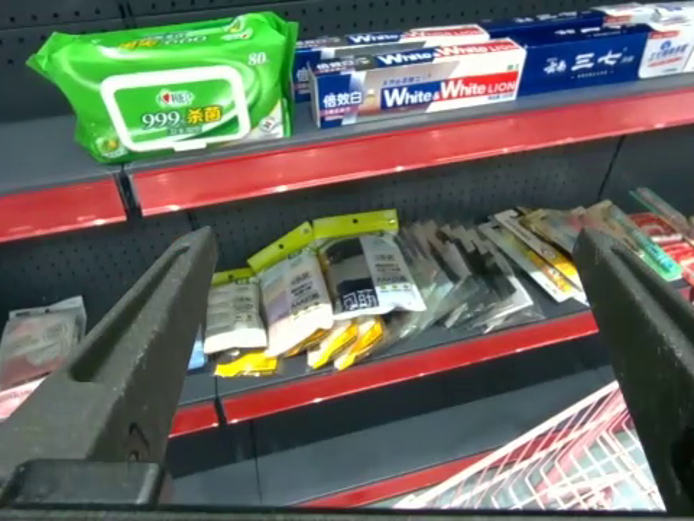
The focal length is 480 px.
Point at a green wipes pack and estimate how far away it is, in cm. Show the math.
Pixel: (169, 80)
Edge pixels: (66, 99), (289, 77)
Size in the image = sqrt((289 - 66)^2 + (99 - 77)^2) = 224 px
True size ≈ 18.6 cm
Distance = focal length * true size / size in the image = 480 * 18.6 / 224 = 39.9 cm
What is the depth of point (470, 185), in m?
0.92
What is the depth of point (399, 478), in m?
0.97
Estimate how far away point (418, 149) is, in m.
0.49
